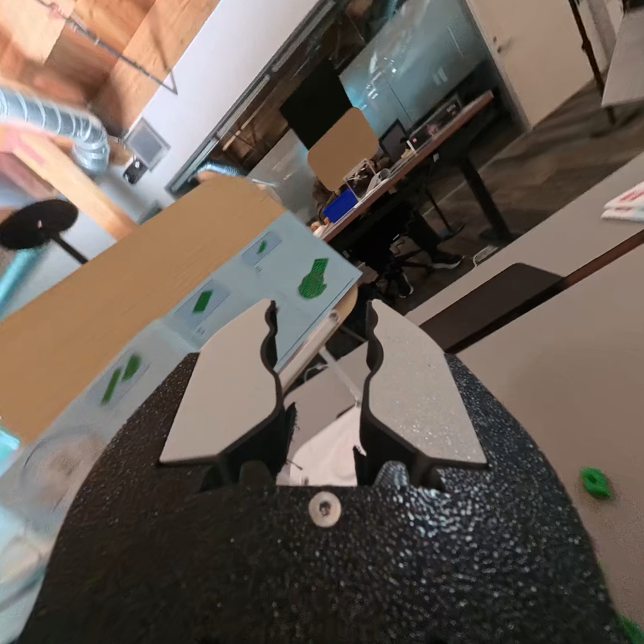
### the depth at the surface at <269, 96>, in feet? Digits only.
10.3

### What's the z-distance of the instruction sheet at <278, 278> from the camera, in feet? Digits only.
1.0

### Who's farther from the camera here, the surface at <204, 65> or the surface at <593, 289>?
surface at <204, 65>

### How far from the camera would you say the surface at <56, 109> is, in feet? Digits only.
6.4

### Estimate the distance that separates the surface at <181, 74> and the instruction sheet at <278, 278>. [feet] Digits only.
13.2

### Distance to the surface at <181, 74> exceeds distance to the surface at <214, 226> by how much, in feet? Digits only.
8.7

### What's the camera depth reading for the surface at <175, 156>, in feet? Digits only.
10.8

